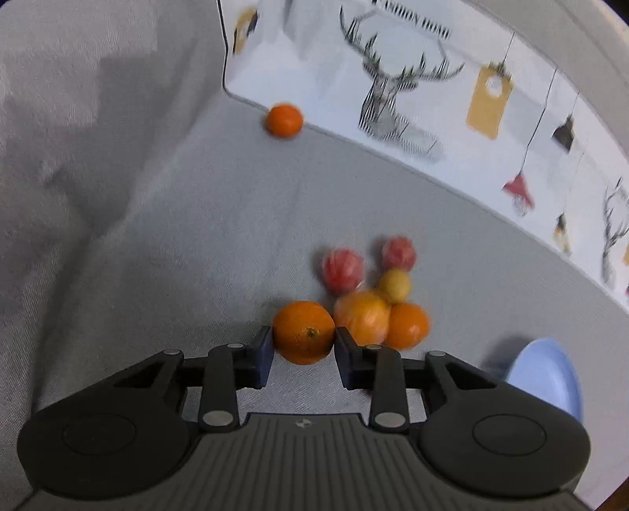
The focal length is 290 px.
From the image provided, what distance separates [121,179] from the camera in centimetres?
17.1

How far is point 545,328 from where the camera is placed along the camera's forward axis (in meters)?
0.27

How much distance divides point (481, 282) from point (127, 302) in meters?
0.32

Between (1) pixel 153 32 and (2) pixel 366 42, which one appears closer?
(1) pixel 153 32

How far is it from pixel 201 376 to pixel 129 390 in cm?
3.0

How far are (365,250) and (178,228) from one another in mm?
150

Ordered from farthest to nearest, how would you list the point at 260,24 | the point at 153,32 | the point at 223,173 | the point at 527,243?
1. the point at 527,243
2. the point at 260,24
3. the point at 223,173
4. the point at 153,32

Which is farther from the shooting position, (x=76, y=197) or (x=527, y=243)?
(x=527, y=243)

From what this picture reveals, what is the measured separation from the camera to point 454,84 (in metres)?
0.32

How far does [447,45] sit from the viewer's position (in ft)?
0.96

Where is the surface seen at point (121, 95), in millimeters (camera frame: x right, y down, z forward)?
(-111, -100, 129)

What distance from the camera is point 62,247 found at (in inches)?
5.03

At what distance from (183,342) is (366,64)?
1.261ft

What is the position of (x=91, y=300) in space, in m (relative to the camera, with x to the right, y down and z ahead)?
(-0.147, 0.026, 0.160)

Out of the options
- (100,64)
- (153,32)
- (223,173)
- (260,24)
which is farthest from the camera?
(260,24)

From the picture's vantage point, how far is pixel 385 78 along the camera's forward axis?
12.84 inches

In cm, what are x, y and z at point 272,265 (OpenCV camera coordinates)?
(-2.4, 0.3, 21.0)

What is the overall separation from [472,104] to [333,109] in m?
0.21

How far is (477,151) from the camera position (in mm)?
346

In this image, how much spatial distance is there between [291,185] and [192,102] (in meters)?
0.12

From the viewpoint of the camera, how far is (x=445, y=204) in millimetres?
304

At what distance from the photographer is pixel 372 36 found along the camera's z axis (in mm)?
303

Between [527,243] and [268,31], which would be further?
[527,243]
